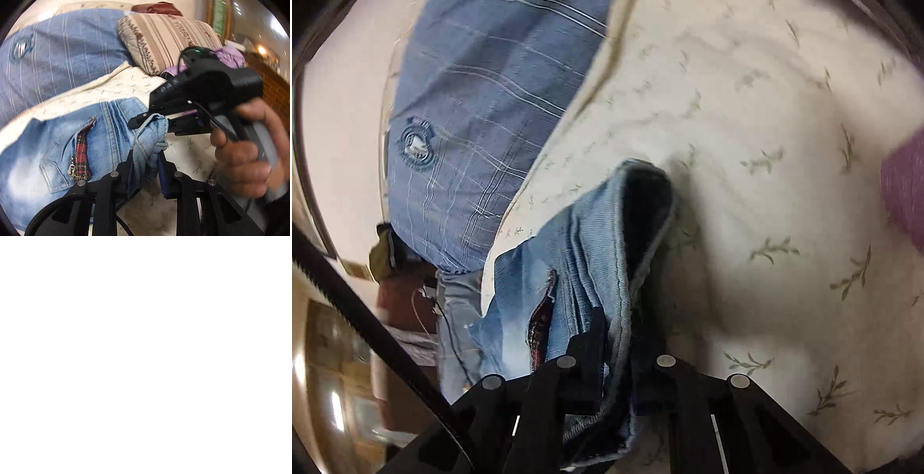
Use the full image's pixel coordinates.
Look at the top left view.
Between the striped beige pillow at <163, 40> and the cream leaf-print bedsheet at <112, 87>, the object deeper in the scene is the striped beige pillow.
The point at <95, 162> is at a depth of 12.9 cm.
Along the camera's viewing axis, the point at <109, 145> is 14.3 cm out.
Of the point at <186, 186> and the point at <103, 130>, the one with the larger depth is the point at <103, 130>.
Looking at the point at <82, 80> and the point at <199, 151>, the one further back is the point at <82, 80>.
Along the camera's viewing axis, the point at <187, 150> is 13.7 cm out.
